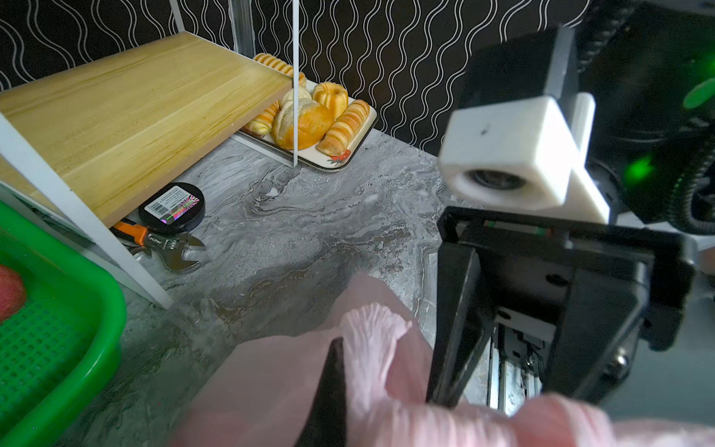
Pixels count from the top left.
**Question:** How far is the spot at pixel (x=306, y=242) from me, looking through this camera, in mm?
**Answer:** 407 mm

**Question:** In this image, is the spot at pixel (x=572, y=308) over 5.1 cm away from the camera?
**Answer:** Yes

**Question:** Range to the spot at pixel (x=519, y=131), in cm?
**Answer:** 7.0 cm

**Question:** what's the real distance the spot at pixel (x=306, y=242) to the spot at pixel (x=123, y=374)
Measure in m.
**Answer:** 0.242 m

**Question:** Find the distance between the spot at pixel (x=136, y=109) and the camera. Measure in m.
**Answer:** 0.264 m

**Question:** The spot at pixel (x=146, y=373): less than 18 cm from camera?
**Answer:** No

